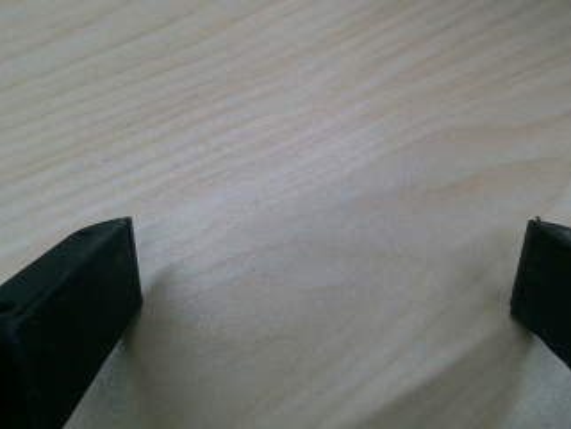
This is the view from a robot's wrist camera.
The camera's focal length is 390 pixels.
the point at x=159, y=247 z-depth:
0.105 meters.
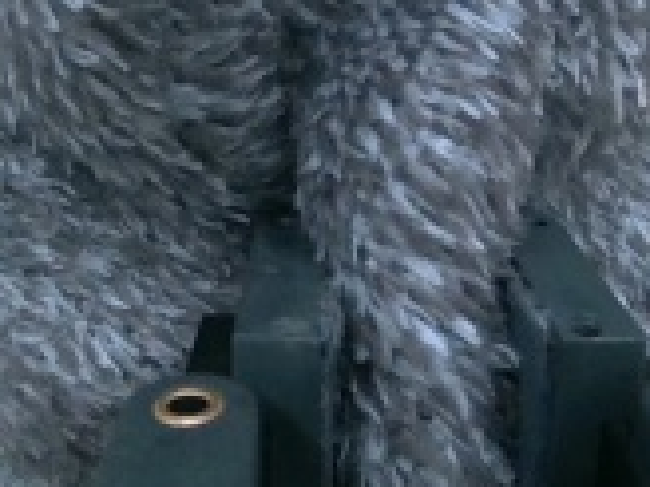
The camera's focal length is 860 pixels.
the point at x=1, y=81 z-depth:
0.086 meters.
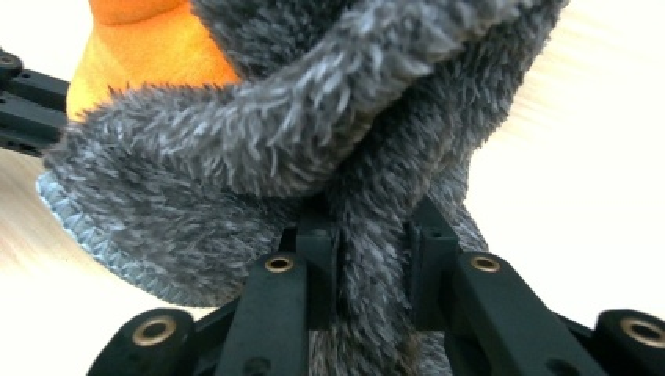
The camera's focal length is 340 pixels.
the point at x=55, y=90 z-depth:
0.152 meters.
